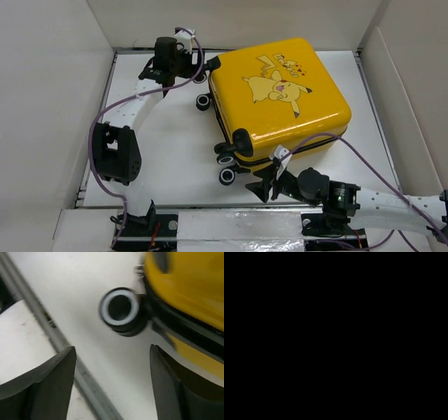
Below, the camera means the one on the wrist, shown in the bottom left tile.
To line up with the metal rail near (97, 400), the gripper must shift left.
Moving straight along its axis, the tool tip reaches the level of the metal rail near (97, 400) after 0.03 m.
